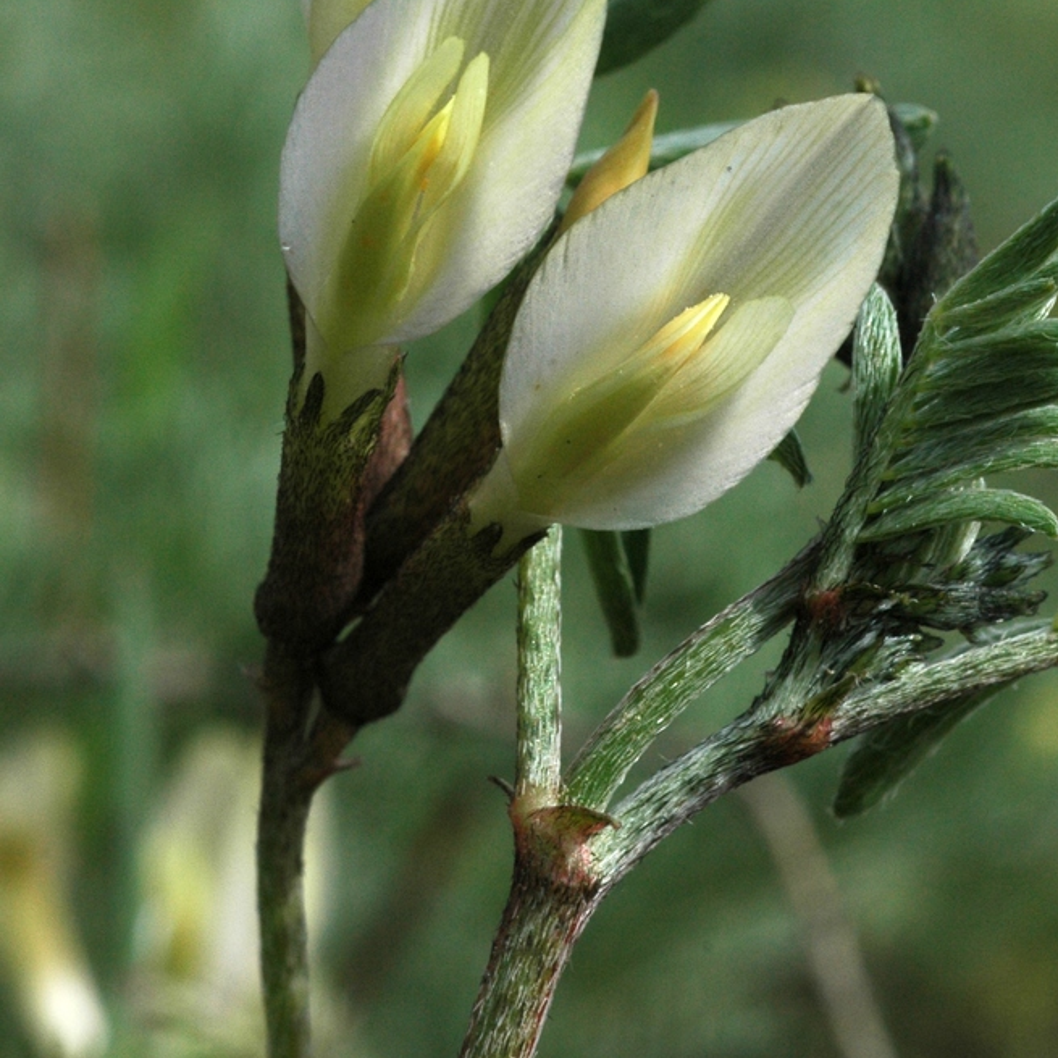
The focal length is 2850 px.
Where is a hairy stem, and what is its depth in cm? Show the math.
Position in the image: (540, 674)
Edges: (533, 806), (553, 525)
Apparent span = sqrt((553 - 533)^2 + (806 - 525)^2) = 282 px
Physical span: about 1.0 cm
Distance from the camera = focal length * physical span / apparent span = 2850 * 1.0 / 282 = 10.1 cm
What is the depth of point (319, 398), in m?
0.106
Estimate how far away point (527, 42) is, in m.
0.100
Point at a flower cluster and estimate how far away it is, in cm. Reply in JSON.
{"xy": [495, 151], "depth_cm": 10.1}
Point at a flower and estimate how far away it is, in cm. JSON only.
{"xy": [438, 131], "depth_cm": 10.1}
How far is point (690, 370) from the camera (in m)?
0.100
